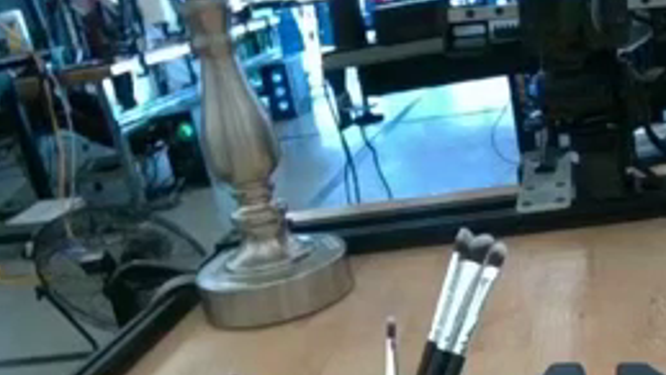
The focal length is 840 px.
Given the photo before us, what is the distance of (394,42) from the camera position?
4.009ft

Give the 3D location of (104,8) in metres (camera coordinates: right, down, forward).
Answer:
(-0.954, -0.763, 3.948)

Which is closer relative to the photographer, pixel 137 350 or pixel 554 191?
pixel 137 350

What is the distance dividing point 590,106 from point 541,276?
0.528 ft

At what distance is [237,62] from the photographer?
699 mm

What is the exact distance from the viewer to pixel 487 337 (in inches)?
23.07

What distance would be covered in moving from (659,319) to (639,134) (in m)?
0.329

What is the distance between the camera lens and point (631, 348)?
0.513 metres

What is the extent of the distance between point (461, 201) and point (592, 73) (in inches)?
8.45

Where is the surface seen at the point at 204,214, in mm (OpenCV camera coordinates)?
(-514, 119, 3670)

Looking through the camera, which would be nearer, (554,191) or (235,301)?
(235,301)

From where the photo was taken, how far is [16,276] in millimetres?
4202

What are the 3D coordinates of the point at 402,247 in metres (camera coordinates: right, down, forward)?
(0.070, 0.060, 0.827)

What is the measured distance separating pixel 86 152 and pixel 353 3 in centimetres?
287.9

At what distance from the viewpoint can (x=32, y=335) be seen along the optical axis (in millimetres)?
3361

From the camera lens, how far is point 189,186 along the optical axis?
400.5cm

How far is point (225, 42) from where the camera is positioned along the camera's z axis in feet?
2.245

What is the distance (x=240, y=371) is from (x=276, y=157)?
0.186 meters

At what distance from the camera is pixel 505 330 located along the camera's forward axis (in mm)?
588

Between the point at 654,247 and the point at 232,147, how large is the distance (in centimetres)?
35.9
